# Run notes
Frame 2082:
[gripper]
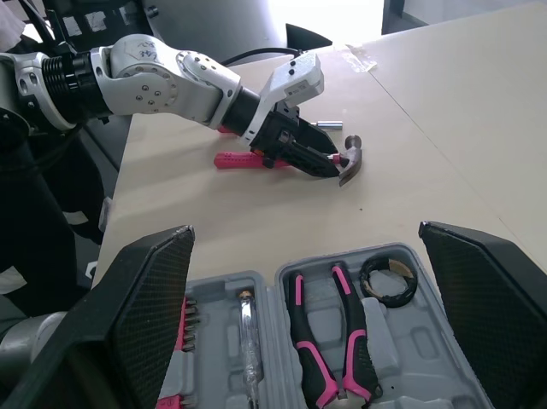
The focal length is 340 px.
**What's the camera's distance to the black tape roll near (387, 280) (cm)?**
Around 27.1 centimetres.

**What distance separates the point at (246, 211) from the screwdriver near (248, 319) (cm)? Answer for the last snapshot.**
13.3 centimetres

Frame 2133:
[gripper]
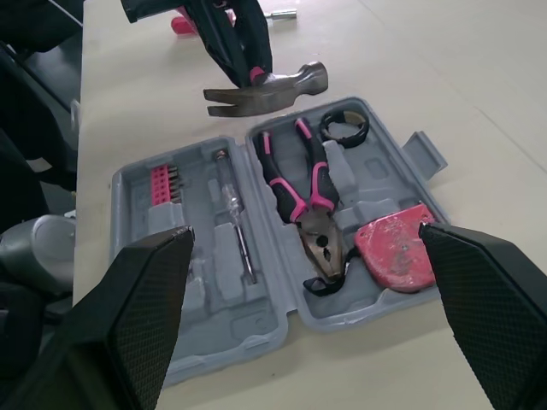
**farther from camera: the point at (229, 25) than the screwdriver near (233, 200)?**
No

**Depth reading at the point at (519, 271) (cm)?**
The camera is 6.4 centimetres from the point at (519, 271).

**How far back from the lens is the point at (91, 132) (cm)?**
About 38.2 centimetres from the camera.

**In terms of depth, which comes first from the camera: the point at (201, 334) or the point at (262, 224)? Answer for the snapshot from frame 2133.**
The point at (201, 334) is in front.

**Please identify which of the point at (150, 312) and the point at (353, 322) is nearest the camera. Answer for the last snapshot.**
Pretty sure it's the point at (150, 312).

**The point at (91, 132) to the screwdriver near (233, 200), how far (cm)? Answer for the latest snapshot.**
Looks like 22.3 centimetres.

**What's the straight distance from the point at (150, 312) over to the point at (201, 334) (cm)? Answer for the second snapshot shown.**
Around 16.4 centimetres.

